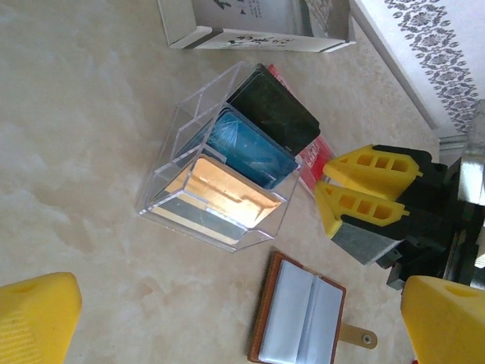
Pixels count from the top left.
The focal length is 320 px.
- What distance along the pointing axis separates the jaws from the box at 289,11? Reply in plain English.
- I'd say 28.4cm.
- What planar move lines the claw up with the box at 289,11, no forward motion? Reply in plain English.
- 4.8cm right and 7.5cm up to line up with the box at 289,11.
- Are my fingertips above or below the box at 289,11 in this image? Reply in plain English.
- The fingertips appear below the box at 289,11 in the image.
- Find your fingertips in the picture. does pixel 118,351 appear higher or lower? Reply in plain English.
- Pixel 118,351 is lower in the picture.
